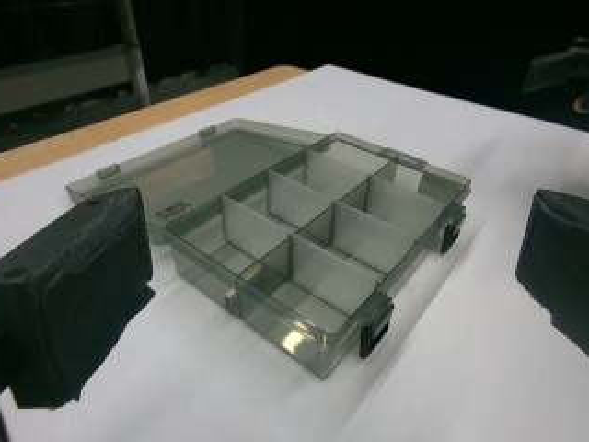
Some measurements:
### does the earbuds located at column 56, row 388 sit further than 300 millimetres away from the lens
No earbuds in view, so I can't say.

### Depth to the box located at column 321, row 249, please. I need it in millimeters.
239 millimetres.

